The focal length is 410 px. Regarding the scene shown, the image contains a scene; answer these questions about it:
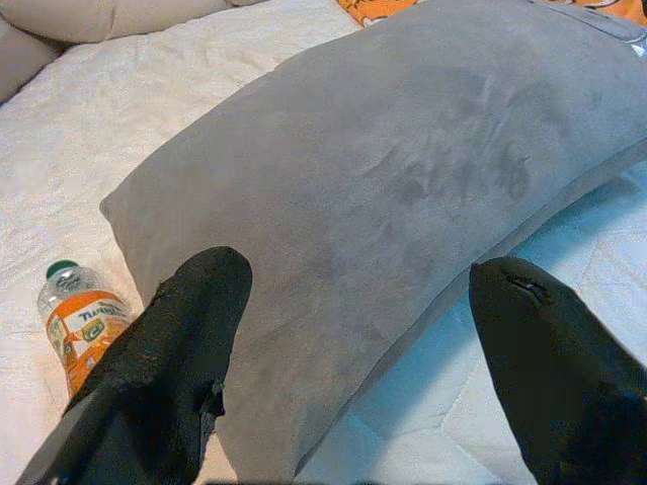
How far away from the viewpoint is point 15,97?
76.2 cm

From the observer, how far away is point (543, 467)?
6.9 centimetres

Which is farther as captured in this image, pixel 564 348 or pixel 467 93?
pixel 467 93

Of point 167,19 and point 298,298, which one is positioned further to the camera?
point 167,19

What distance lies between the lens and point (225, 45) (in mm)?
777

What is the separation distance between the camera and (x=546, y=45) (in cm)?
23.5

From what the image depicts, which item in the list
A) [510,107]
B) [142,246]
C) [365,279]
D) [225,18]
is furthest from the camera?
[225,18]

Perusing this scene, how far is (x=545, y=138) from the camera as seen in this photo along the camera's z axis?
21.7 centimetres

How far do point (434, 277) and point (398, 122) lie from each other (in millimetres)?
82

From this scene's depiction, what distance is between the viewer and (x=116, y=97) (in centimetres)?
68.2

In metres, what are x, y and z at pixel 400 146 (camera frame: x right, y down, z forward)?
(0.038, -0.048, 0.203)

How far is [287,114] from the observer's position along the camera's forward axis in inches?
9.13

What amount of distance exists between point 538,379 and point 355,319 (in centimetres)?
11.7

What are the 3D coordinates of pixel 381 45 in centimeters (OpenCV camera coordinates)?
(3.6, -12.4, 25.7)

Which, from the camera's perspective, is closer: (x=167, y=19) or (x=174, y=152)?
(x=174, y=152)

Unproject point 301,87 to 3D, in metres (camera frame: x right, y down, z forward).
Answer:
(-0.013, -0.093, 0.245)

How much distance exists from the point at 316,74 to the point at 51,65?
2.927 feet

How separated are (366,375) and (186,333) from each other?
5.49 inches

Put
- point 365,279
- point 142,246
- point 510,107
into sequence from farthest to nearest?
1. point 142,246
2. point 510,107
3. point 365,279

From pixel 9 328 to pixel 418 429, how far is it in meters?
0.337

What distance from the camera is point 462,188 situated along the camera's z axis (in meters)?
0.201

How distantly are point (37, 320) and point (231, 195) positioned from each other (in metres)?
0.246

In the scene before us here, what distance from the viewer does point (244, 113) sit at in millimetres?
248
